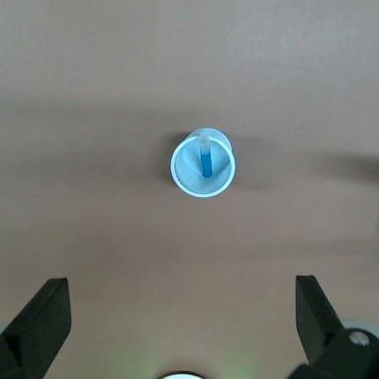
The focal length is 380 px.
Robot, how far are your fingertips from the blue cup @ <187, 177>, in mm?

423 mm

